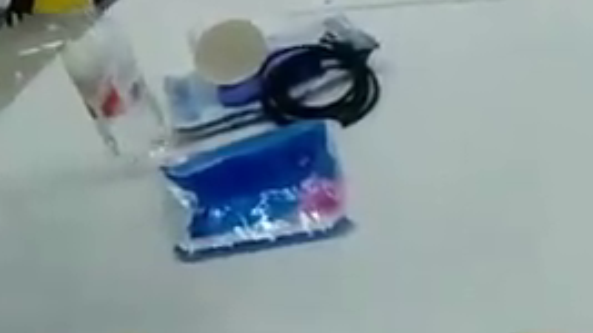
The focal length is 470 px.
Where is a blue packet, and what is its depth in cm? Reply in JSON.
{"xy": [267, 189], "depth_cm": 31.4}
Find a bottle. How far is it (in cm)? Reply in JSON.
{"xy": [129, 123], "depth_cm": 37.5}
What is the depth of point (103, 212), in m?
0.333
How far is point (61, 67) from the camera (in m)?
0.526
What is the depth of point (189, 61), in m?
0.461
